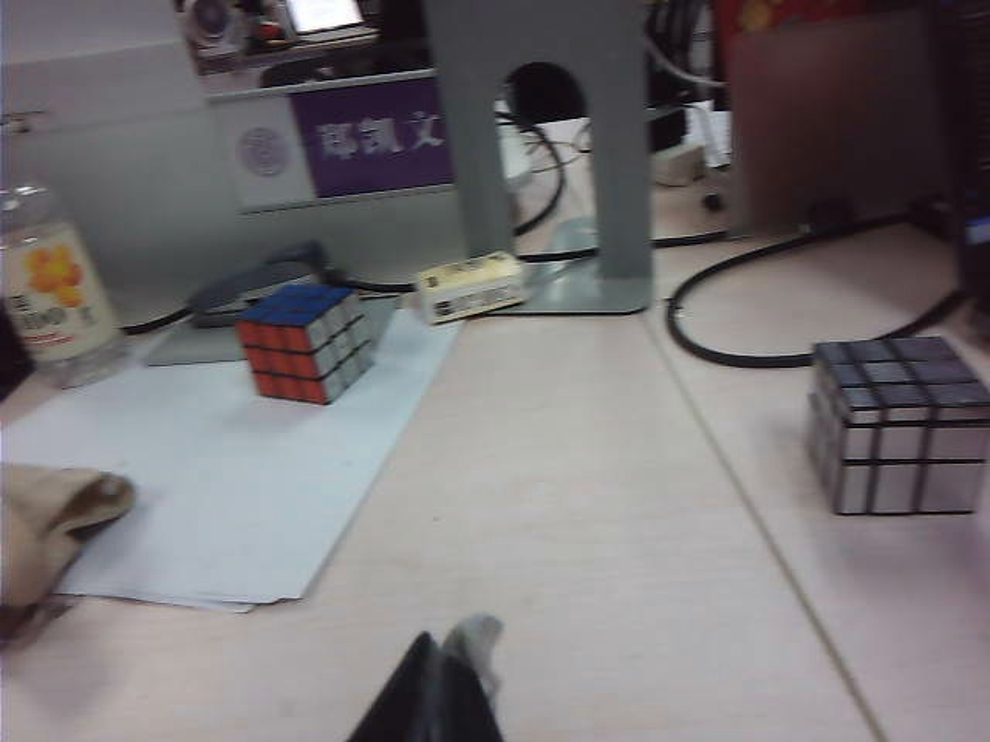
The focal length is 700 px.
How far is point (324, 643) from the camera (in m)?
0.280
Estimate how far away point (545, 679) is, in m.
0.252
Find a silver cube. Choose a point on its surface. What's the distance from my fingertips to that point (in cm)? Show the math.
Where the fingertips would meet: at (438, 642), depth ≈ 9.6 cm
Silver cube: at (901, 422), depth ≈ 27.6 cm
Forward = object depth - fingertip depth = 27.6 - 9.6 = 18.0 cm
Right of the fingertips ≈ 16.4 cm
Down from the fingertips ≈ -1.6 cm
Straight-line distance = √(forward² + right² + down²) = √(18.0² + 16.4² + (-1.6)²) = 24.4 cm
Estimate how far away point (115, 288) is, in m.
0.600
